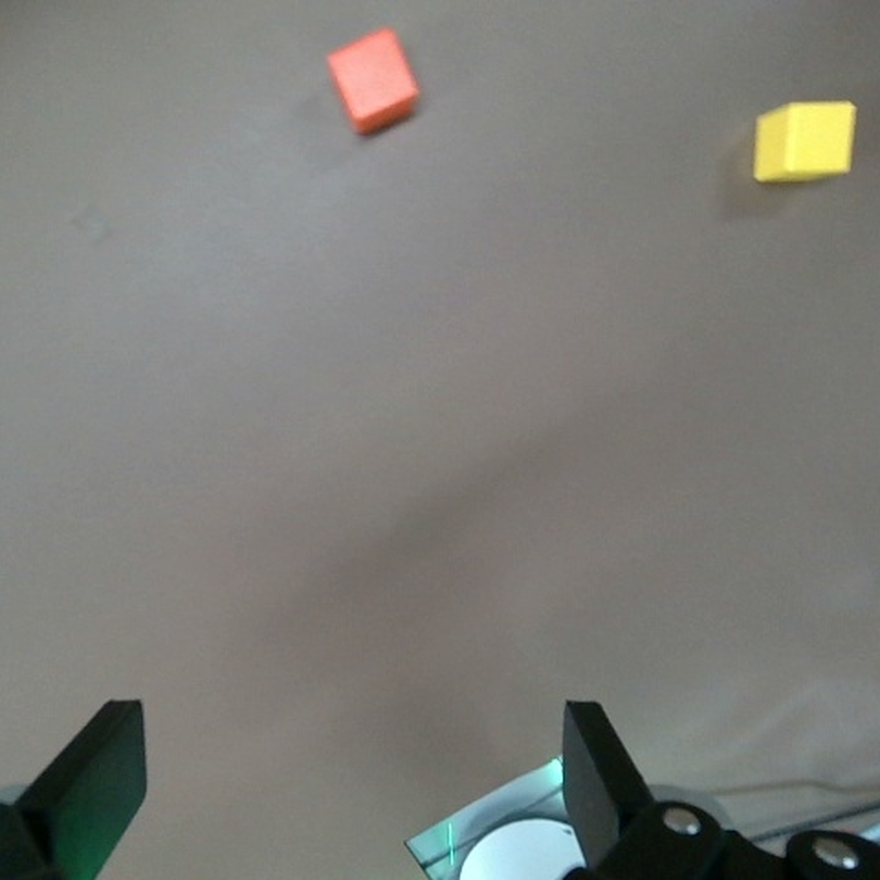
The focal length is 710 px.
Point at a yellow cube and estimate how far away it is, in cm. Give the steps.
Position in the image: (805, 142)
Edge pixels: (803, 103), (803, 180)
Size in pixels = 180 - 103 = 77 px
Real size: about 5.5 cm
Depth = focal length * real size / size in pixels = 710 * 5.5 / 77 = 50.7 cm
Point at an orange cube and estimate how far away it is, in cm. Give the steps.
Position in the image: (373, 79)
Edge pixels: (340, 97), (410, 66)
Size in pixels = sqrt((410 - 340)^2 + (97 - 66)^2) = 77 px
Real size: about 5.5 cm
Depth = focal length * real size / size in pixels = 710 * 5.5 / 77 = 50.7 cm
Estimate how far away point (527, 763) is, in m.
0.703
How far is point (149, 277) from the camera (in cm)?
57.5
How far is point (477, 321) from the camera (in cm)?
59.9
